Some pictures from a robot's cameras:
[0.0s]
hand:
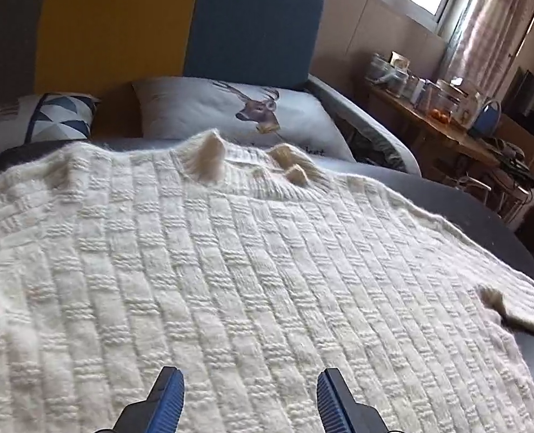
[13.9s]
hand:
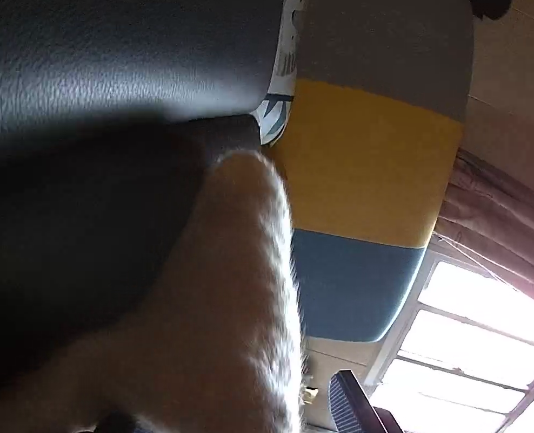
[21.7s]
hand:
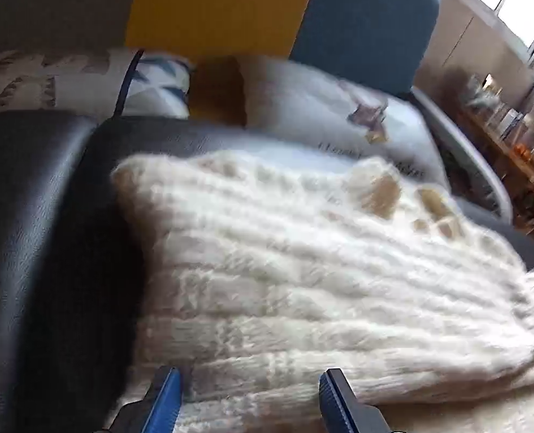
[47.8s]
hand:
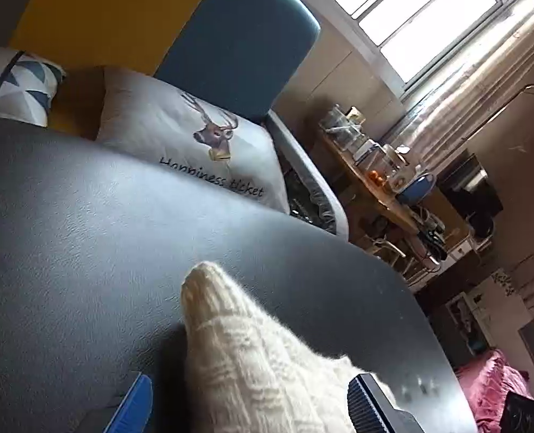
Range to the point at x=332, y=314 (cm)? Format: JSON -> {"result_cm": 39.8}
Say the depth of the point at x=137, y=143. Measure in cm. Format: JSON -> {"result_cm": 59.7}
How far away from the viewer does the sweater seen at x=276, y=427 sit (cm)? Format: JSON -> {"result_cm": 13.4}
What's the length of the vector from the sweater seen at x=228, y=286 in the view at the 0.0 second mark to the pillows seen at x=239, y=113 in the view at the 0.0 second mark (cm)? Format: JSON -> {"result_cm": 57.4}
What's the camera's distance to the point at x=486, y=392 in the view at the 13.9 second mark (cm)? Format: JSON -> {"result_cm": 126.9}
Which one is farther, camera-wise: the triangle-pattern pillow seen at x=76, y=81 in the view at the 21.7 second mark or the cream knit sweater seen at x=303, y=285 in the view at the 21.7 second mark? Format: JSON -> {"result": "triangle-pattern pillow"}
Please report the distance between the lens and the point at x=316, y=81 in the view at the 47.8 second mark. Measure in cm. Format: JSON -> {"result_cm": 131.7}
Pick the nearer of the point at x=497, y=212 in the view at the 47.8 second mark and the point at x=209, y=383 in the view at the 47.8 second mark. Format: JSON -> {"result": "point at x=209, y=383 in the view at the 47.8 second mark"}
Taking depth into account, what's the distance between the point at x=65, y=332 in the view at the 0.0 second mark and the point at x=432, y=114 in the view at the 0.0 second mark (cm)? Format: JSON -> {"result_cm": 137.6}
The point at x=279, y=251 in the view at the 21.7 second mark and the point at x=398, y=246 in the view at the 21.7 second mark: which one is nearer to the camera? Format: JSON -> {"result": "point at x=279, y=251 in the view at the 21.7 second mark"}
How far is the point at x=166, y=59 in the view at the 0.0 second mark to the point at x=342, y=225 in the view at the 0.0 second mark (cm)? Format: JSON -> {"result_cm": 68.7}
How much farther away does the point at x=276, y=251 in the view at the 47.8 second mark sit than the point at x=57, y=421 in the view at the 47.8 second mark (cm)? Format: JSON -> {"result_cm": 28.9}
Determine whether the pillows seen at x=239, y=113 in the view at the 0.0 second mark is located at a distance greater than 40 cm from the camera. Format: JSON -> {"result": true}
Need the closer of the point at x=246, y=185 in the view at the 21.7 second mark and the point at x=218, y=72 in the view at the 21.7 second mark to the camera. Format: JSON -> {"result": "point at x=246, y=185 in the view at the 21.7 second mark"}
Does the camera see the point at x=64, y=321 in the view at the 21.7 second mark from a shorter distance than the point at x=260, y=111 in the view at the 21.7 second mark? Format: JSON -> {"result": true}
